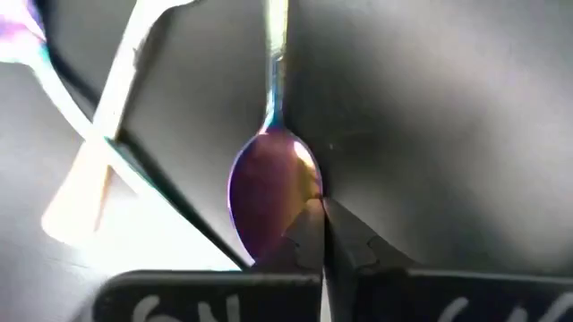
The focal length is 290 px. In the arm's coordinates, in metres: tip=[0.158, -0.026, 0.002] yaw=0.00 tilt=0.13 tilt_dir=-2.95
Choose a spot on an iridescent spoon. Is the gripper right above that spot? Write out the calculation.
Iridescent spoon: at (275, 182)
Where the gripper would land: (319, 198)
Offset right in the picture ≈ -0.017 m
Offset up in the picture ≈ 0.009 m
Picture right, in the arm's axes = (cos(yaw), sin(yaw)) = (cos(0.00), sin(0.00)) = (1.000, 0.000)
Picture up, in the arm's axes = (-sin(yaw), cos(yaw)) = (0.000, 1.000)
Move = offset right × picture right + offset up × picture up = -0.017 × (1.000, 0.000) + 0.009 × (0.000, 1.000) = (-0.017, 0.009) m
Goal = tip + move = (0.158, -0.026) + (-0.017, 0.009) = (0.141, -0.017) m
Distance to move = √((-0.017)² + 0.009²) = 0.019 m
Lined up (within 0.02 m)? 0.019 < 0.02, so yes
